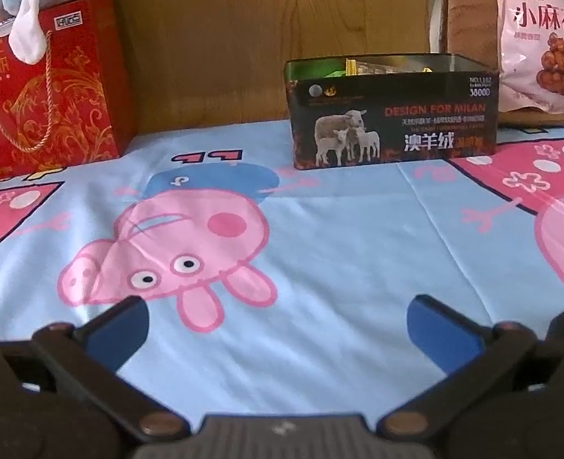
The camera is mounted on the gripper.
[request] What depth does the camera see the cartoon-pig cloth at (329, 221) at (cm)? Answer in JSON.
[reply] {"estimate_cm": 29.6}
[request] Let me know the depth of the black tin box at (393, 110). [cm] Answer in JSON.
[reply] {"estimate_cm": 34.2}
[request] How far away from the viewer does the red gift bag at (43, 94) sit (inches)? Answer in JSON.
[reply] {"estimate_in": 15.7}
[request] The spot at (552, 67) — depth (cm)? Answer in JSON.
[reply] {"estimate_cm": 41.0}
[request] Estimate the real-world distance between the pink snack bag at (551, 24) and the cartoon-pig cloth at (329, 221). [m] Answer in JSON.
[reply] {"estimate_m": 0.390}
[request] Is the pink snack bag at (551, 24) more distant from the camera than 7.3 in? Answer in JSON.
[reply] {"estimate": true}
